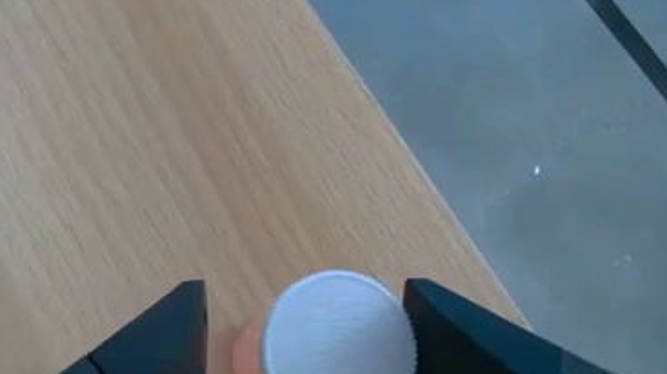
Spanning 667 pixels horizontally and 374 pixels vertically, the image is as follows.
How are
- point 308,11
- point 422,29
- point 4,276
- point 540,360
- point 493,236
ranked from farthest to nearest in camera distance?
point 422,29, point 493,236, point 308,11, point 4,276, point 540,360

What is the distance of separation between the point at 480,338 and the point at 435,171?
1.273 m

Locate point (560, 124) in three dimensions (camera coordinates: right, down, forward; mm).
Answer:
(533, -148, 1476)

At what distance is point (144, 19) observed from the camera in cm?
17.2

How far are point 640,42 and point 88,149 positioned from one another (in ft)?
5.728

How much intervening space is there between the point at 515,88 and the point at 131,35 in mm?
1406

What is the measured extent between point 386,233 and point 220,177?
5.0cm

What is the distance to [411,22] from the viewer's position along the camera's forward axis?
1.450 metres

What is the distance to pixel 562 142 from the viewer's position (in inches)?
57.57

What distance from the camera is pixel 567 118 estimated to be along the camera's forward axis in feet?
4.884

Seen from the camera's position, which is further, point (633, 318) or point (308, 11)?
point (633, 318)

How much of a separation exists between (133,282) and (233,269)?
0.027 meters

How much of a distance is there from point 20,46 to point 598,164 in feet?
4.894

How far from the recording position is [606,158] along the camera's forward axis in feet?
4.867

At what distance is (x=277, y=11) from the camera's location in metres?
0.186

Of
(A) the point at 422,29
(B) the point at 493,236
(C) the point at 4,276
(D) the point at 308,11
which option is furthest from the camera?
(A) the point at 422,29

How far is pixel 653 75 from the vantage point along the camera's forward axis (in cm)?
161.0

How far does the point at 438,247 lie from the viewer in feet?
0.579

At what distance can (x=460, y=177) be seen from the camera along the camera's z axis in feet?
4.435

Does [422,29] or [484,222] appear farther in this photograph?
[422,29]

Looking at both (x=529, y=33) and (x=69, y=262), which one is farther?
(x=529, y=33)

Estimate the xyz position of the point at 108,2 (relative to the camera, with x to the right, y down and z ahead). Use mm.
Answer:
(-68, -56, 170)

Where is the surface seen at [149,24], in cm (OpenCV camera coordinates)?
(-5.5, -4.9, 17.2)
